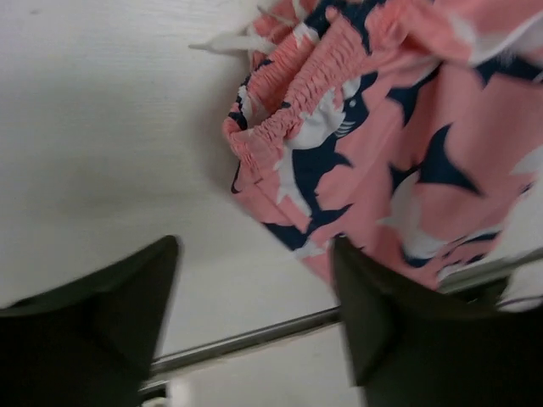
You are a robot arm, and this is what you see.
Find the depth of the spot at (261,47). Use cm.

20.6 cm.

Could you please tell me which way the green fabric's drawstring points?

The fabric is pink, not green; its drawstring points left.

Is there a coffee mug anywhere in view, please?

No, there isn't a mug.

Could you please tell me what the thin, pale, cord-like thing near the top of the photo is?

It appears to be a white drawstring on a garment.

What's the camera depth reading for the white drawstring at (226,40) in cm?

20.4 cm.

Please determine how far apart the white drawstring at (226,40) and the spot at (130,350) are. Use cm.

18.0 cm.

